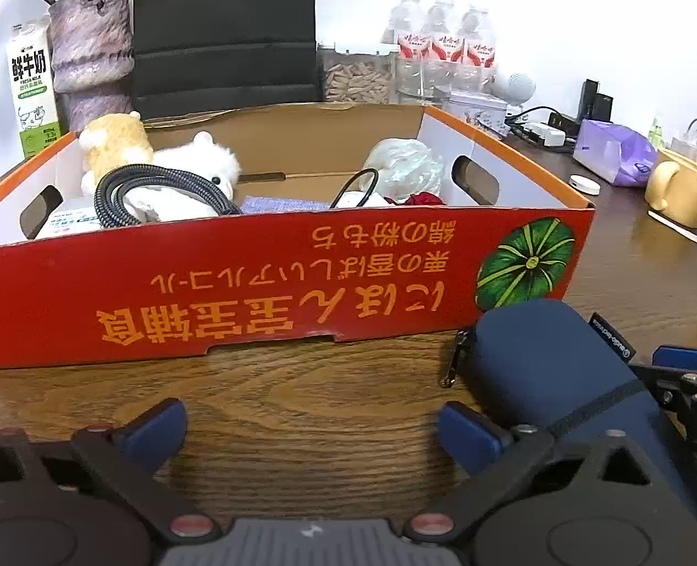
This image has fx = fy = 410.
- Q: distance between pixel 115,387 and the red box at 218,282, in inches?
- About 2.8 in
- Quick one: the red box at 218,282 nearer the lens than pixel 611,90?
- Yes
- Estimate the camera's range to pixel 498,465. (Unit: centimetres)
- About 7.9 cm
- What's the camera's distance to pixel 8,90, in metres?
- About 0.491 m
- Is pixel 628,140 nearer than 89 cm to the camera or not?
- Yes
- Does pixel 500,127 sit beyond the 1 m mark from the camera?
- No
